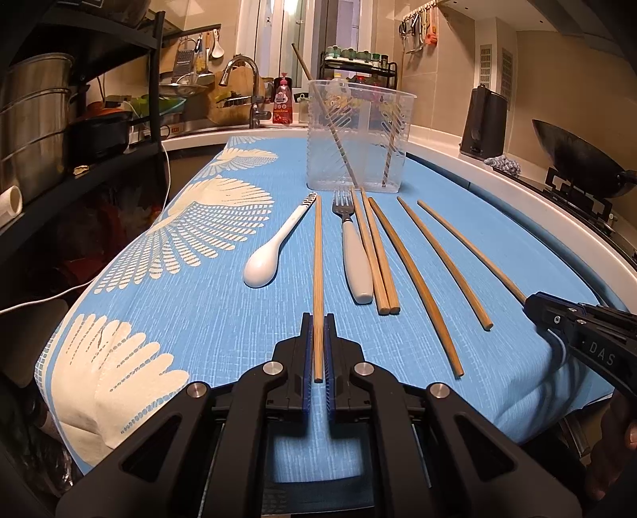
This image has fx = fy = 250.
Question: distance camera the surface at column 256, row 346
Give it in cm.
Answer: 11.9

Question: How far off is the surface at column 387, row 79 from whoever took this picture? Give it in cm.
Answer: 106.3

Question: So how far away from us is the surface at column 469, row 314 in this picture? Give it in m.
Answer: 0.141

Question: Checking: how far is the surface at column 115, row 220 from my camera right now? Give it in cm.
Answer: 51.1

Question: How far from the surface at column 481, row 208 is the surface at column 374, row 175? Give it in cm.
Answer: 19.9

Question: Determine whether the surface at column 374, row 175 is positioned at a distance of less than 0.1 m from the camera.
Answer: no

